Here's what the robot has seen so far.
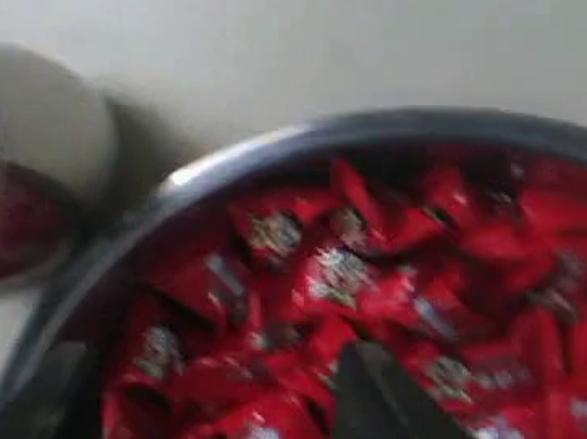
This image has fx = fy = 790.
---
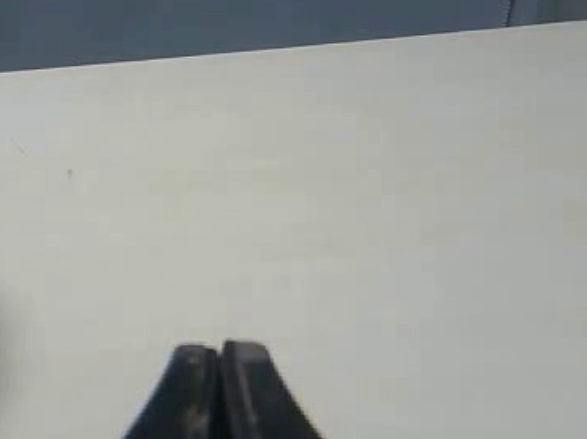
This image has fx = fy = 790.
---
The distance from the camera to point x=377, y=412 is 35.6 centimetres.
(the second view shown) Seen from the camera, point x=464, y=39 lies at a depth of 69.3 centimetres.
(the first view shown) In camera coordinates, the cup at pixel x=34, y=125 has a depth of 17.7 centimetres.
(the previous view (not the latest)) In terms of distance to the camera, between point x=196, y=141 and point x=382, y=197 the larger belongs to point x=196, y=141.
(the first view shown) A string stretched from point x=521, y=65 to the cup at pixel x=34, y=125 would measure 12.4 centimetres.
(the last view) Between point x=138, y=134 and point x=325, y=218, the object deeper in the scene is point x=138, y=134.
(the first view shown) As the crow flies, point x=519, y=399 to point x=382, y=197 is 6.0 centimetres.
